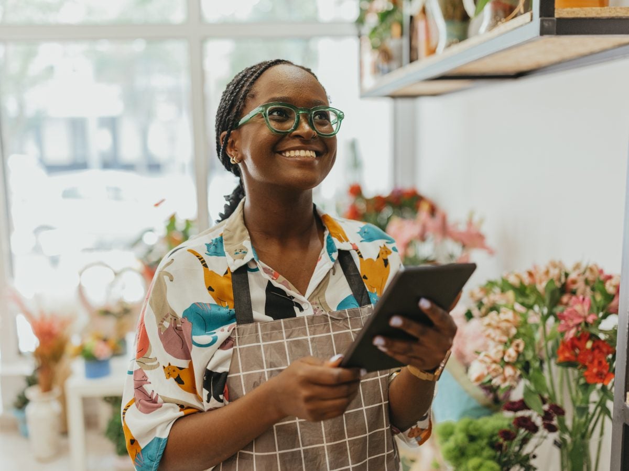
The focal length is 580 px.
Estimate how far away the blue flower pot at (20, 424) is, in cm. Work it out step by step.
Edges: (19, 408), (23, 437)
Actual size ≈ 15.7 cm
Size in the image = √((23 - 19)² + (437 - 408)²) = 29 px
Depth = focal length × actual size / size in the image = 580 × 15.7 / 29 = 314.0 cm
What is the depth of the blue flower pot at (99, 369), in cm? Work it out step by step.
Edges: (84, 369), (110, 369)
Actual size ≈ 11.6 cm
Size in the image = 110 - 84 = 26 px
Depth = focal length × actual size / size in the image = 580 × 11.6 / 26 = 258.8 cm
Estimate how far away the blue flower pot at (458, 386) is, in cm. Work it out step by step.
Edges: (453, 355), (453, 421)
Actual size ≈ 18.4 cm
Size in the image = 421 - 355 = 66 px
Depth = focal length × actual size / size in the image = 580 × 18.4 / 66 = 161.7 cm
